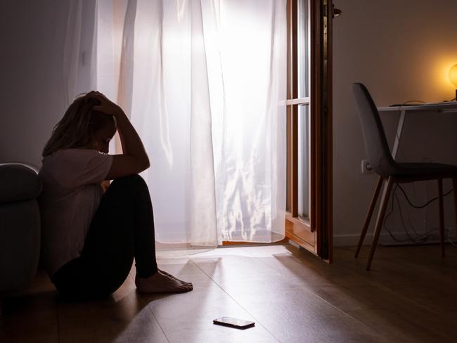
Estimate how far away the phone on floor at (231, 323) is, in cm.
202.5
